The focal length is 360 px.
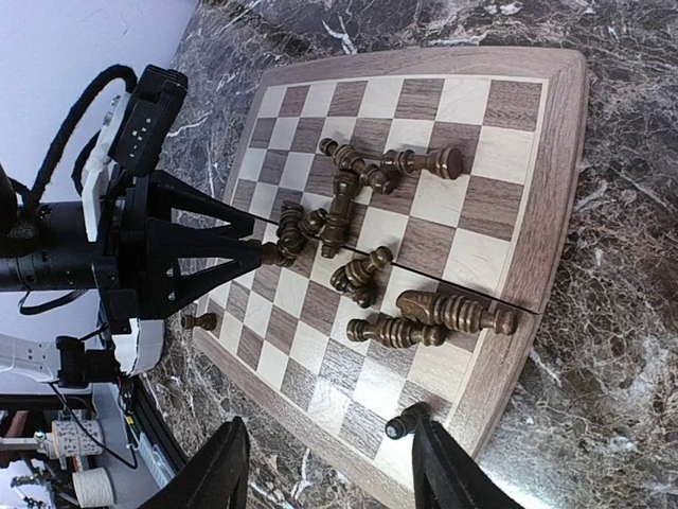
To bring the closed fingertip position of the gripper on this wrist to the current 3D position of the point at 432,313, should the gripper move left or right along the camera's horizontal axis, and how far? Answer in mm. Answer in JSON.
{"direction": "right", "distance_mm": 51}

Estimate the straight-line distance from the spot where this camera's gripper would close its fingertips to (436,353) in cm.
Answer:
10.6

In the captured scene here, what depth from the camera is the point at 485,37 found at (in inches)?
8.04

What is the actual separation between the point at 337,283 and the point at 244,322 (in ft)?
0.388

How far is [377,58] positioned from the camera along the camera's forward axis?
0.769ft

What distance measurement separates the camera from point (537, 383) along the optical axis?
0.545ft

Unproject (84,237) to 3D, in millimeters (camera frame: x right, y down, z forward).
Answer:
(-140, -11, 177)

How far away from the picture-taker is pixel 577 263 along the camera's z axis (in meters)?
0.161

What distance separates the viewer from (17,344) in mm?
388

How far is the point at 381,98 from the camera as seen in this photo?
228 mm

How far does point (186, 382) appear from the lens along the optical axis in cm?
40.4

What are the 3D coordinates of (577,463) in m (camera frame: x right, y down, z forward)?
(0.134, 0.112, 0.141)

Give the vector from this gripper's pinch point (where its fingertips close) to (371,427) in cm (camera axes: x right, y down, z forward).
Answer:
(2.6, 5.3, 11.0)

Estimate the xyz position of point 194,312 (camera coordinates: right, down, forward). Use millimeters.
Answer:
(-157, 67, 404)

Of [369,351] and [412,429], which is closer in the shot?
[412,429]

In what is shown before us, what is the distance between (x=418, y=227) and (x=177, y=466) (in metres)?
0.451

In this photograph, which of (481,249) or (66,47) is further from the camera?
(66,47)

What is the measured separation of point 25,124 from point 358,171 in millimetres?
682

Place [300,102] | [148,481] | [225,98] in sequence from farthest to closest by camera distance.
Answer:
[148,481]
[225,98]
[300,102]

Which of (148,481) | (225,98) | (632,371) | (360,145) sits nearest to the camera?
(632,371)

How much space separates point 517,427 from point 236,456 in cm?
15.9

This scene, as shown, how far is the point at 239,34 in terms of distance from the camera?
1.418 feet

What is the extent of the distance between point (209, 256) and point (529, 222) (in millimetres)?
175

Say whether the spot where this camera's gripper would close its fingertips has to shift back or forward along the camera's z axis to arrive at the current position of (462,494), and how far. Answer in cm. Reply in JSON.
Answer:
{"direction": "back", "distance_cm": 3.4}

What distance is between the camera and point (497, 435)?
176 millimetres

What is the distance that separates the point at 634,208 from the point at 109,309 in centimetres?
28.7

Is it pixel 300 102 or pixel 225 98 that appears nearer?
pixel 300 102
